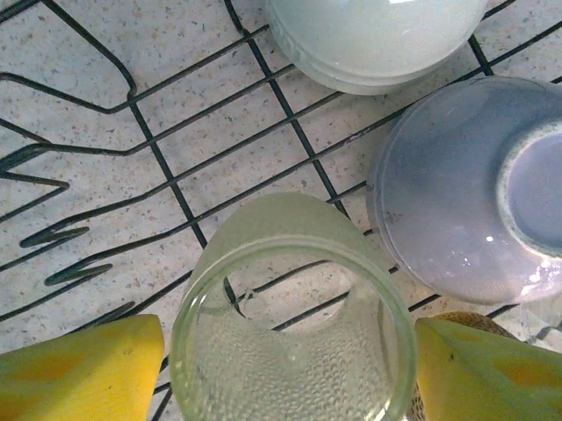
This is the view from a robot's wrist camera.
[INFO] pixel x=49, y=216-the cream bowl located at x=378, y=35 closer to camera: The cream bowl located at x=378, y=35
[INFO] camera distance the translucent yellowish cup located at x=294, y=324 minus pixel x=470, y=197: 8.9cm
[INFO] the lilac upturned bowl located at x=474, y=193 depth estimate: 12.9cm
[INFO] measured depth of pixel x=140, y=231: 21.8cm
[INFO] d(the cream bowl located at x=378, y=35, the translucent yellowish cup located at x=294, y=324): 16.9cm
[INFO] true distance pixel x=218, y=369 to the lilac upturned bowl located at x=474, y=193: 11.0cm
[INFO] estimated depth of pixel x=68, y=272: 21.9cm
